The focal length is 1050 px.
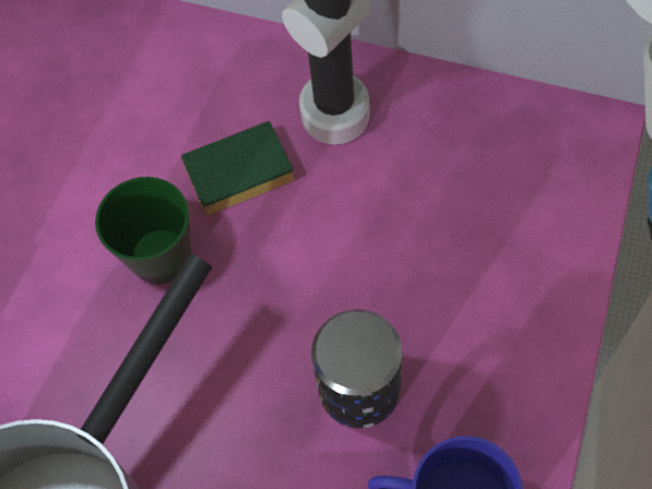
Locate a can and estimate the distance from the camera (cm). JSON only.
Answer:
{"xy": [357, 367], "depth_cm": 84.3}

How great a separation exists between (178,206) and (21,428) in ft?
0.783

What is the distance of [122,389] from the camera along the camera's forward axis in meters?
0.855

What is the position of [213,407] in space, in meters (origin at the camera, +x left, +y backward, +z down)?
(0.101, -0.950, 0.147)

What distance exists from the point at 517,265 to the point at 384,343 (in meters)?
0.204

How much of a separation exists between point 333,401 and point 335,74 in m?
0.302

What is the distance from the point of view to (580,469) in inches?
70.95

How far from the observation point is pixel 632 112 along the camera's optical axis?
3.459ft

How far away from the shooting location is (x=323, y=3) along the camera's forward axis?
86.7cm

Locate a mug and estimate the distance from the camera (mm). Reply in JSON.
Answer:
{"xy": [458, 484], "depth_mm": 904}

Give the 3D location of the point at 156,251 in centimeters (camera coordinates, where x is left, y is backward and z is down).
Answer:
(16.2, -101.3, 0.7)

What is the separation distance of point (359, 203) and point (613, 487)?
0.629 metres

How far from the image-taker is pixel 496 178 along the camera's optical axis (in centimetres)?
103.1

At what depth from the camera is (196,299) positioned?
99.5cm

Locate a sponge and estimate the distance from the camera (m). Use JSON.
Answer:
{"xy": [238, 167], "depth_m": 1.023}

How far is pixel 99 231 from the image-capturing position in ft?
3.068

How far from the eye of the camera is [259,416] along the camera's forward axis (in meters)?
0.944
